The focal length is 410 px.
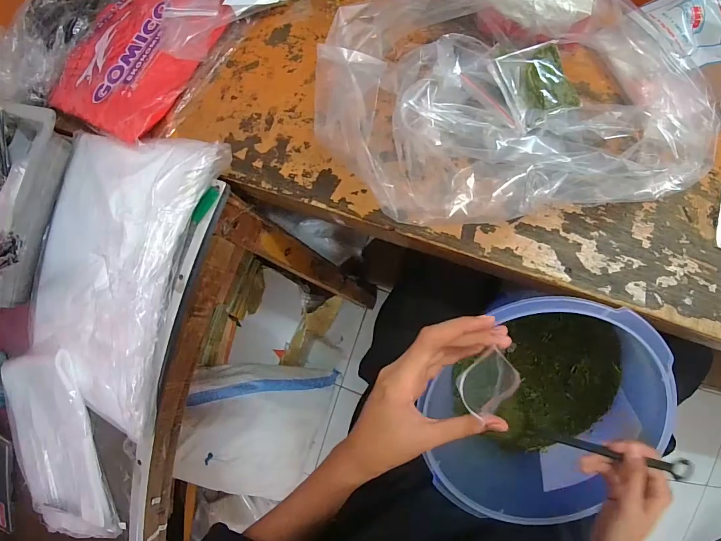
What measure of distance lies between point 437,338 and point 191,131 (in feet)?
1.25

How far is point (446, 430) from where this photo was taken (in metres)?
0.26

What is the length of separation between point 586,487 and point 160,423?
19.41 inches

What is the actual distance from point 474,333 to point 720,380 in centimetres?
117.0

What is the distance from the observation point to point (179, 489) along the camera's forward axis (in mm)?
1052

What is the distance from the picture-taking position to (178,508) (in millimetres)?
1048

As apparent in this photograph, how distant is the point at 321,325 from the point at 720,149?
100.5cm

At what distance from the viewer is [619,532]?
0.756ft

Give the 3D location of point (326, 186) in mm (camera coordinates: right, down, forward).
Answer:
(-34, -79, 383)

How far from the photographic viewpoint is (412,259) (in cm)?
54.2

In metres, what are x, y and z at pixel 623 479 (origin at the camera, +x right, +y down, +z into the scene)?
(0.206, 0.177, 0.252)

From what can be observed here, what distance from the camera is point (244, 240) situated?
46.1cm

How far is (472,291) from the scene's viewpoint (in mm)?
548

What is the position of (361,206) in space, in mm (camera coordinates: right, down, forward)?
(0, -58, 371)

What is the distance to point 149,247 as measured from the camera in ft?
1.19

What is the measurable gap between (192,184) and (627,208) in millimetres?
419

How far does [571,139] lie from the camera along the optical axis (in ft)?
1.09
